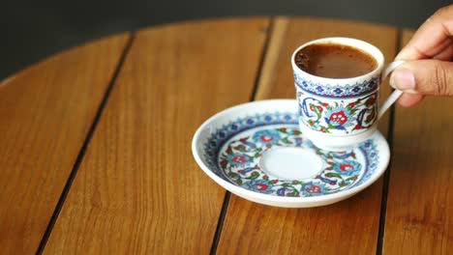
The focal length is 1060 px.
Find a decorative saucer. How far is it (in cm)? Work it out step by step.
Location: (283, 157)
Opposite edges: (194, 140), (377, 177)
Apparent size = sqrt((377 - 194)^2 + (177 - 140)^2) = 187 px
Actual size ≈ 11.7 cm
Distance = focal length * actual size / apparent size = 1060 * 11.7 / 187 = 66.3 cm
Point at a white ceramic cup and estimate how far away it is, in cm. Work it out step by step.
Location: (342, 100)
Opposite edges: (313, 142), (377, 48)
Apparent size = sqrt((377 - 313)^2 + (142 - 48)^2) = 114 px
Actual size ≈ 6.8 cm
Distance = focal length * actual size / apparent size = 1060 * 6.8 / 114 = 63.2 cm
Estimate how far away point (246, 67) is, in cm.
76.5
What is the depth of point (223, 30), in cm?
81.2
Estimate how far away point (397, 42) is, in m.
0.786
